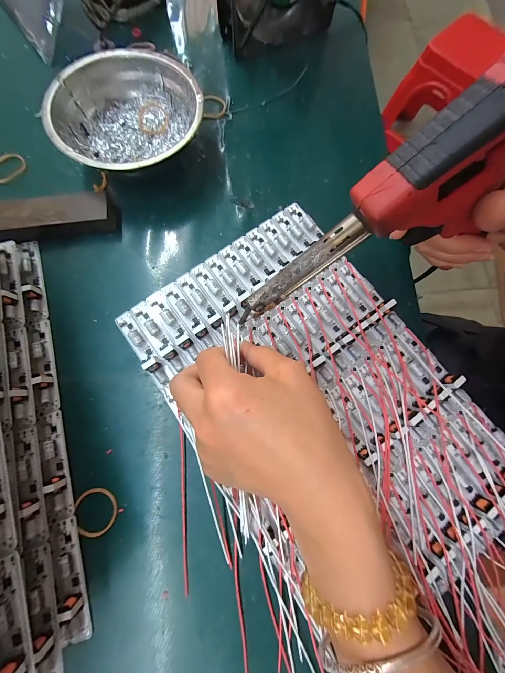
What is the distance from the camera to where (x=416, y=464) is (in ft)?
0.633

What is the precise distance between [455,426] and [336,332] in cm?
11.6

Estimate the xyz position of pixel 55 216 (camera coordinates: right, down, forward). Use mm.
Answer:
(-166, -101, 214)

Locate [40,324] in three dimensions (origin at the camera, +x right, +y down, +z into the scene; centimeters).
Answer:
(-17.6, -1.0, 21.1)

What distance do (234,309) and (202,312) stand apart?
30mm

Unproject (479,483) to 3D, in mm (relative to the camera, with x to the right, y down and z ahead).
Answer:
(164, 106, 184)

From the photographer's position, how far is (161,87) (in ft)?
0.795

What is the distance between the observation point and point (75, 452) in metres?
0.192

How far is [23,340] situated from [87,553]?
0.162 metres

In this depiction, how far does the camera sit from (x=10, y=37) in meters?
0.283

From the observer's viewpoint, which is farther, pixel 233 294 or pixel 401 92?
pixel 401 92

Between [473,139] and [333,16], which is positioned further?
[333,16]

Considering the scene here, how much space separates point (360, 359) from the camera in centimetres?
20.9

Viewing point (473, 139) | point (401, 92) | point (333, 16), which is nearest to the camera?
point (473, 139)

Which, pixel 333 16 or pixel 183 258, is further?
pixel 333 16

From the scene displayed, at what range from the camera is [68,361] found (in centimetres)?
20.6

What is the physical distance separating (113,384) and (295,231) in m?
0.200

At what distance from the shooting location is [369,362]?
8.20 inches

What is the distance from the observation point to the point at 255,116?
0.862 ft

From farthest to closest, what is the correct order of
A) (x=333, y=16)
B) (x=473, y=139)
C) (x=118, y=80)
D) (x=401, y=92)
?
(x=401, y=92) → (x=333, y=16) → (x=118, y=80) → (x=473, y=139)

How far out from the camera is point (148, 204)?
235 millimetres

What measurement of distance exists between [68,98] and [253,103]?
0.562ft

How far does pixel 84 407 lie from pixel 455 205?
28.5cm
